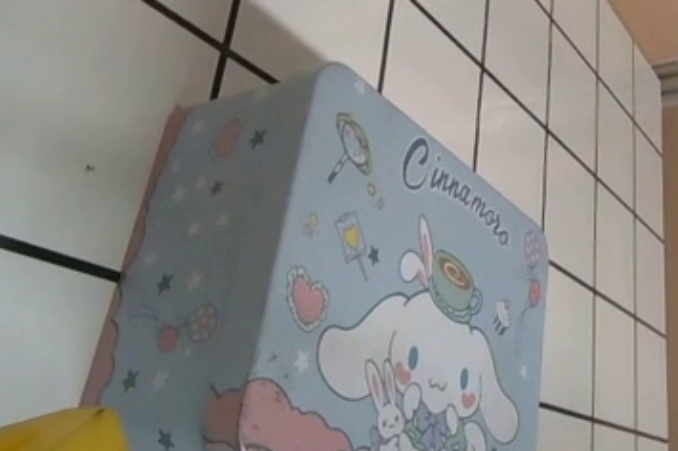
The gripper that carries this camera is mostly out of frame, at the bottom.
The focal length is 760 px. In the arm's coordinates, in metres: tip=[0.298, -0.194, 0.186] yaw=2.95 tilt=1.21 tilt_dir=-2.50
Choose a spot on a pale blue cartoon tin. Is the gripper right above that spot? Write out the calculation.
Pale blue cartoon tin: pixel (323, 327)
Spot straight below the gripper: left of the image
Gap right in the image ≈ 0.091 m
Gap up in the image ≈ 0.027 m
Image right, in the arm's axes = (cos(yaw), sin(yaw)) = (cos(2.95), sin(2.95)) = (-0.982, 0.190)
Image up, in the arm's axes = (-sin(yaw), cos(yaw)) = (-0.190, -0.982)
Move = gap right × image right + gap up × image up = 0.091 × (-0.982, 0.190) + 0.027 × (-0.190, -0.982) = (-0.094, -0.009) m
Goal = tip + move = (0.298, -0.194) + (-0.094, -0.009) = (0.204, -0.203) m
Distance to move = √((-0.094)² + (-0.009)²) = 0.094 m
Lined up (within 0.02 m)? 0.094 ≥ 0.02, so no
